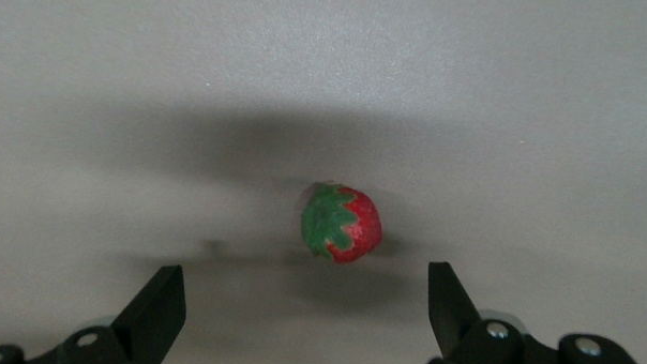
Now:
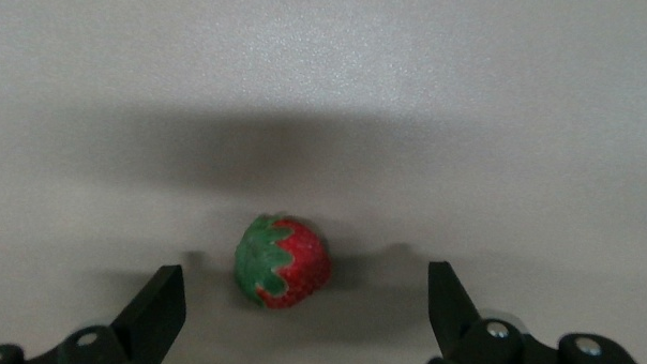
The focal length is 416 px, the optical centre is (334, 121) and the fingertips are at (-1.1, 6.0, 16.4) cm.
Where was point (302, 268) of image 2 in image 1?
[365, 228]
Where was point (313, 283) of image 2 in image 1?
[371, 242]
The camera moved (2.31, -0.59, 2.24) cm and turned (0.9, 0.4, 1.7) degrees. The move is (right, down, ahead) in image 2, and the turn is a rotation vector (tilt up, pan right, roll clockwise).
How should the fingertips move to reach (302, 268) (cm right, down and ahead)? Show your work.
In image 1: (365, 228)
Lens distortion: small
With the camera's turn undone = (365, 228) rotated by (-0.9, -0.4, -1.7) degrees = (365, 234)
Shift in x = 365 − 302 = 63 px
Pixels from centre = 365 − 334 = 31 px
Depth = (focal length × move right − pixels from centre × move ahead) ÷ shift = (416 × 2.31 − 31 × 2.24) ÷ 63 = (960.96 − 69.44) ÷ 63 = 891.52 ÷ 63 = 14.2 cm
Right of the camera = (x − centre x) × depth ÷ focal length = (302 − 334) × 14.2 ÷ 416 = -1.1 cm
Down from the camera = (y − centre y) × depth ÷ focal length = (268 − 121) × 14.2 ÷ 416 = 5.0 cm
Offset = (right, down, depth) − fingertips = (-1.1, 5.0, 14.2) − (-1.1, 6.0, 16.4) = (0.0, -1.0, -2.2) cm
Is that point where the fingertips would close? maybe
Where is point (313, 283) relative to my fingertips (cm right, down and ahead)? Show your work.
In image 1: (371, 242)
Lens distortion: small
With the camera's turn undone = (371, 242) rotated by (-0.9, -0.4, -1.7) degrees = (372, 248)
Shift in x = 372 − 313 = 59 px
Pixels from centre = 372 − 334 = 38 px
Depth = (focal length × move right − pixels from centre × move ahead) ÷ shift = (416 × 2.31 − 38 × 2.24) ÷ 59 = (960.96 − 85.12) ÷ 59 = 875.84 ÷ 59 = 14.8 cm
Right of the camera = (x − centre x) × depth ÷ focal length = (313 − 334) × 14.8 ÷ 416 = -0.7 cm
Down from the camera = (y − centre y) × depth ÷ focal length = (283 − 121) × 14.8 ÷ 416 = 5.8 cm
Offset = (right, down, depth) − fingertips = (-0.7, 5.8, 14.8) − (-1.1, 6.0, 16.4) = (0.4, -0.2, -1.6) cm
Is that point where the fingertips would close? yes
